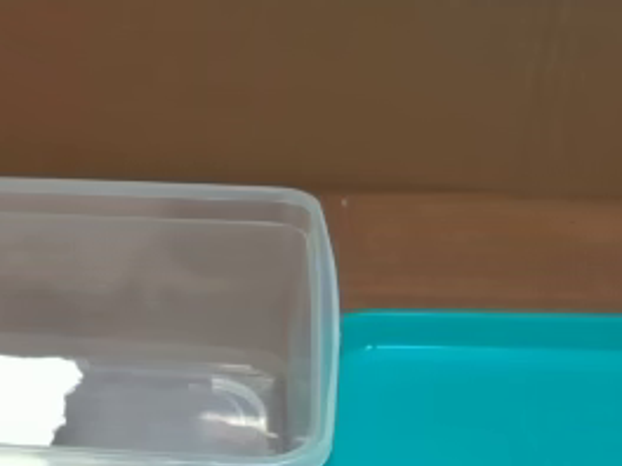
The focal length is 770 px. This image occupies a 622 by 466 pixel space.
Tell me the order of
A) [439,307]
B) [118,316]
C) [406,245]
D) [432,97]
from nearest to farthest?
[118,316] → [439,307] → [406,245] → [432,97]

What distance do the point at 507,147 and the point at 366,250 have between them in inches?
6.43

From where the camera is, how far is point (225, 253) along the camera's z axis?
362 millimetres

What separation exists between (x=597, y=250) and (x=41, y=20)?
43.6 cm

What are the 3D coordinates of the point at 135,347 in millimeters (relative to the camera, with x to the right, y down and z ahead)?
(-93, 60, 394)

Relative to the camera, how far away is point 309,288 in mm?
292

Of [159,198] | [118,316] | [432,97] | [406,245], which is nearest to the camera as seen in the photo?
[159,198]

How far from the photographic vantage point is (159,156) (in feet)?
2.042

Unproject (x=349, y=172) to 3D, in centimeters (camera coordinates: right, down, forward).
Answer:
(2.9, -4.7, 63.1)

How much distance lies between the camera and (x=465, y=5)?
0.571 m

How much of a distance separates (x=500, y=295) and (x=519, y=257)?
0.054 meters

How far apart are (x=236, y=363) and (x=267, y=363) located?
1.6cm

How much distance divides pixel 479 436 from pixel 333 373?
0.537 ft

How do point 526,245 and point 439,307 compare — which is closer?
point 439,307

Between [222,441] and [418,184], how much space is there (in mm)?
344

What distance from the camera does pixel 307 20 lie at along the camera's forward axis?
573 mm

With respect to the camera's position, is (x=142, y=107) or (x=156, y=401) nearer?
(x=156, y=401)

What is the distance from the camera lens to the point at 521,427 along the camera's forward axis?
371 mm

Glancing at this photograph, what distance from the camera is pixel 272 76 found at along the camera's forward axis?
0.592 m

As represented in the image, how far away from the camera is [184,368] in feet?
1.283

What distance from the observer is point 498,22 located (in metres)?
0.577

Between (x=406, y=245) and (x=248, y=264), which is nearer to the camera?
(x=248, y=264)

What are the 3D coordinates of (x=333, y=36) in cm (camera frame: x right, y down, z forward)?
(1.4, -14.4, 57.9)
